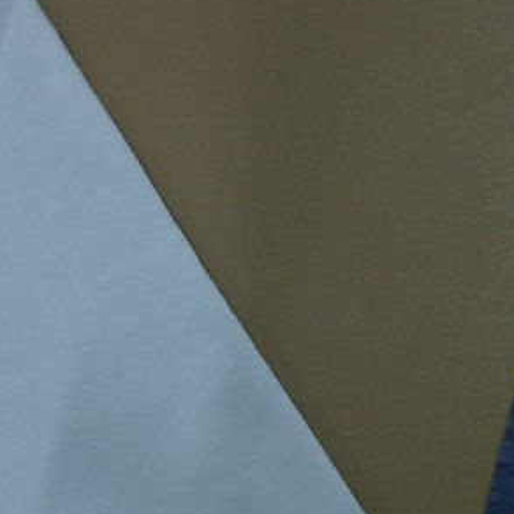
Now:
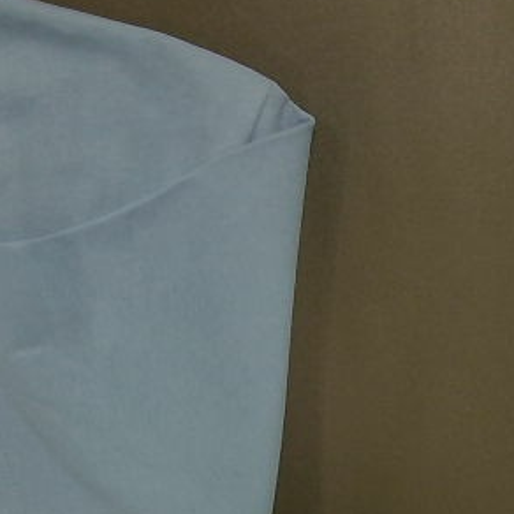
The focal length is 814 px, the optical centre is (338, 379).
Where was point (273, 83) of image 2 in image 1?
out of view
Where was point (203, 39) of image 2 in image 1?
out of view
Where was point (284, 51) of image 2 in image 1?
out of view
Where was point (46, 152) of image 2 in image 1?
out of view
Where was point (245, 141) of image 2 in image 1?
out of view
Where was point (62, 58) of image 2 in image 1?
out of view
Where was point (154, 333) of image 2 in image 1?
out of view
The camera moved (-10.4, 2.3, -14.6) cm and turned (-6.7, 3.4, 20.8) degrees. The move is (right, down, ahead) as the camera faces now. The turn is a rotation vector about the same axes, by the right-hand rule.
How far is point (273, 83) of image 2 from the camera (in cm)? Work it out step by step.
Same point in image 1: out of view, so can't triangulate
Depth ≈ 32.4 cm
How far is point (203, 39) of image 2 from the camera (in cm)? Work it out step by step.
Same point in image 1: out of view, so can't triangulate
Depth ≈ 32.8 cm
